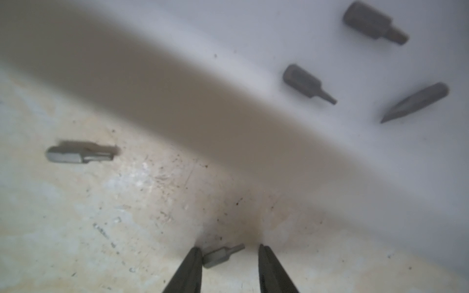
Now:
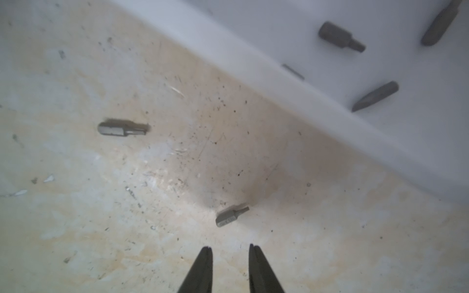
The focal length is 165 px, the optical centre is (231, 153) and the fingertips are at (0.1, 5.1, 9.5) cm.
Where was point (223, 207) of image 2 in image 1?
[219, 242]
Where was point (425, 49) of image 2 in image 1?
out of view
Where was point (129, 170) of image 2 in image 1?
[96, 203]
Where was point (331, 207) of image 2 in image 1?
[351, 237]
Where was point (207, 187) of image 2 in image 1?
[197, 219]
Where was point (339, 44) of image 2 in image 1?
[372, 34]
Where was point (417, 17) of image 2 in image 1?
out of view
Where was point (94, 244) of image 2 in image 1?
[60, 291]
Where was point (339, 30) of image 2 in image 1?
[374, 14]
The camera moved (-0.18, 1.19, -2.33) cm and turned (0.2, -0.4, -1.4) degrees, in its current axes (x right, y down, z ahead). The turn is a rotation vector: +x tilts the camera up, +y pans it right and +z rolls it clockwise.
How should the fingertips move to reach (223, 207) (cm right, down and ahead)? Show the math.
In image 1: (219, 242)
Lens distortion: small
Corrected for the turn = (219, 242) rotated by (-0.2, 0.4, 1.4) degrees = (218, 242)
Shift in y = 242 - 207 = 35 px
Pixels from centre = 242 - 153 = 89 px
Depth = (focal length * move down - pixels from centre * move ahead) / shift = (165 * 1.19 - 89 * (-2.33)) / 35 = (196.35 - (-207.37)) / 35 = 403.72 / 35 = 11.5 cm
Right of the camera: about -0.6 cm
Down from the camera: about 3.5 cm
Offset = (right, down, depth) - fingertips = (-0.6, 3.5, 11.5) - (0.1, 5.1, 9.5) = (-0.7, -1.6, 2.0) cm
Between the fingers? no
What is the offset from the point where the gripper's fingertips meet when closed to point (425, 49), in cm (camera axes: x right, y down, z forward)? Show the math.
In image 1: out of view, so can't triangulate
Depth: about 9.1 cm
Right of the camera: about 10.7 cm
Down from the camera: about -5.4 cm
Offset = (right, down, depth) - fingertips = (10.7, -5.4, 9.1) - (0.1, 5.1, 9.5) = (10.6, -10.5, -0.4) cm
Between the fingers? no
